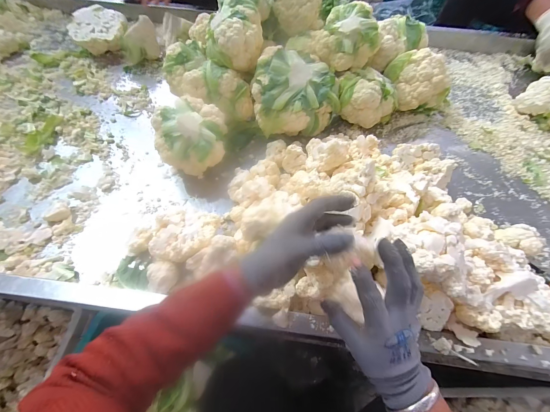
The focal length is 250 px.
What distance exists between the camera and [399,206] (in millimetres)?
437

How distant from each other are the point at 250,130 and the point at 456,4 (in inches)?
48.24

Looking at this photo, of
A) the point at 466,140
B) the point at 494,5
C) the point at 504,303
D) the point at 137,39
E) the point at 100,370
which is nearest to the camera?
the point at 100,370

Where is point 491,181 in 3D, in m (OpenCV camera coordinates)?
(0.541, -0.061, 0.633)

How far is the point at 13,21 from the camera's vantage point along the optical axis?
3.121 feet

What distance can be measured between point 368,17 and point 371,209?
1.632 ft

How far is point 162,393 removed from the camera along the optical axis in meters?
0.475

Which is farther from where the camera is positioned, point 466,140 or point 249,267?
point 466,140

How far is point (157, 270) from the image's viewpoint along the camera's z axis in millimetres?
437

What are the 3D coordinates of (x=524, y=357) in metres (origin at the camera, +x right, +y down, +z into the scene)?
(0.356, 0.215, 0.360)

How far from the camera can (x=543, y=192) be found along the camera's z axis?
2.035 ft

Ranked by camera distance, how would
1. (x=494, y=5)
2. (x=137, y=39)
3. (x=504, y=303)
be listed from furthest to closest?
(x=494, y=5)
(x=137, y=39)
(x=504, y=303)

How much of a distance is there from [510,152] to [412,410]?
2.364ft

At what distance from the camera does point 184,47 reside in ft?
2.196

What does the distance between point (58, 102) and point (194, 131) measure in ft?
1.714

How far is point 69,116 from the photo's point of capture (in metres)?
0.698

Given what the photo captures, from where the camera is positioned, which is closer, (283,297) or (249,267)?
(249,267)

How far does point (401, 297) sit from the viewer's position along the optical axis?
0.879 feet

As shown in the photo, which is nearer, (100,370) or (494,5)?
(100,370)

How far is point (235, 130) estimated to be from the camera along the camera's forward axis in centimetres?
66.8

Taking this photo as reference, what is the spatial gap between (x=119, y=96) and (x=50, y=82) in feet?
0.763

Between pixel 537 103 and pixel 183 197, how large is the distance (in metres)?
1.001

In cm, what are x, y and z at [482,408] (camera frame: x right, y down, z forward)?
(44.9, 43.7, 54.7)
